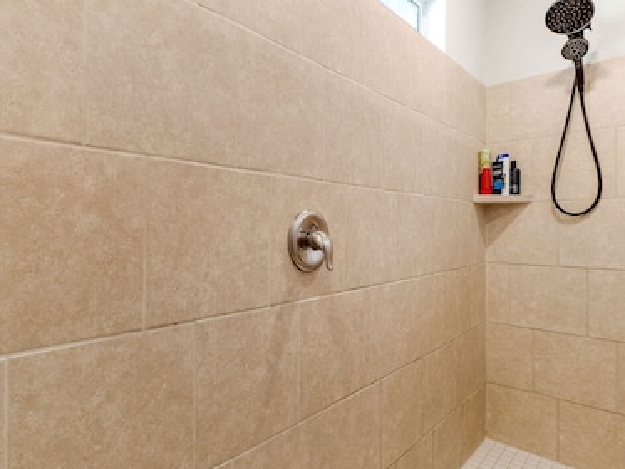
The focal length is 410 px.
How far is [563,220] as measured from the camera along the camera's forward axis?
192 centimetres

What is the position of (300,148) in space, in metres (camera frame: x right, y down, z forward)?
(-0.04, -0.21, 1.00)

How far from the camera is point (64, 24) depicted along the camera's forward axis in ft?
1.85

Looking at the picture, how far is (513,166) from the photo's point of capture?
1998mm

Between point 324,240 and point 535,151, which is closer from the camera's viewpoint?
point 324,240

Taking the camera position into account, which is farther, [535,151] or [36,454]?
[535,151]

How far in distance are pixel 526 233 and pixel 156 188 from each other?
181 cm

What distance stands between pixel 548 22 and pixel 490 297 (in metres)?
1.23

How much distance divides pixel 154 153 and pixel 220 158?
0.14 metres

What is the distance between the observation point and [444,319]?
1.70 meters

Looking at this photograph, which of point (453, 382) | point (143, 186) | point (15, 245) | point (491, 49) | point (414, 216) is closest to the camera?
point (15, 245)

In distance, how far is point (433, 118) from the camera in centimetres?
161

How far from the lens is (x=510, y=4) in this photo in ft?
6.70

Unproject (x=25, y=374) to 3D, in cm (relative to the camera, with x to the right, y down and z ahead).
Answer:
(-41, 20, 54)

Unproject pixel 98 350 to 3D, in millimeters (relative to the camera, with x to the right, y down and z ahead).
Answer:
(-345, 184, 619)

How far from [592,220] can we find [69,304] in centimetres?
199

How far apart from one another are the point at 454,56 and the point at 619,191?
859 mm

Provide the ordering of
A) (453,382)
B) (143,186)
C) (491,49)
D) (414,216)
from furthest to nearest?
(491,49) > (453,382) > (414,216) > (143,186)

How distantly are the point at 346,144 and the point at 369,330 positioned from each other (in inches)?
21.9

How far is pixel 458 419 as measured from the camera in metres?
1.83

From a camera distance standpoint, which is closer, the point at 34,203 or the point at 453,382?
the point at 34,203

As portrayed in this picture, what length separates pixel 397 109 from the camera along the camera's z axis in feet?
4.58

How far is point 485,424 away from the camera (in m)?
2.12
